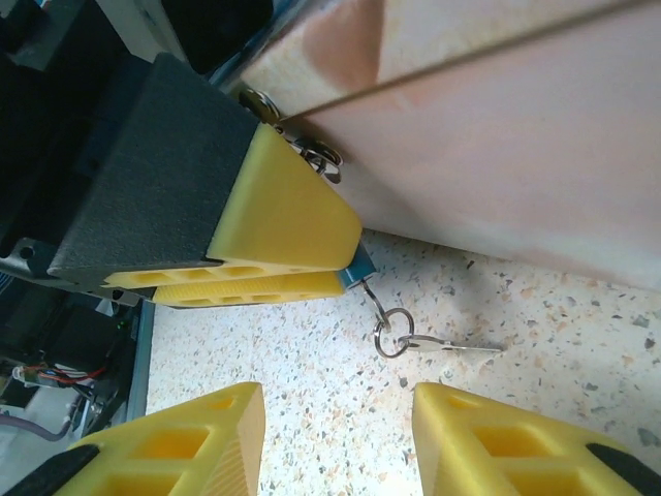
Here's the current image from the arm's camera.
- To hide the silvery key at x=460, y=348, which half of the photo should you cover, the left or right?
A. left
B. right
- B
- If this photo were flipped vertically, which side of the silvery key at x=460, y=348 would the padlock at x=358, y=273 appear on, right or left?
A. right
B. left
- B
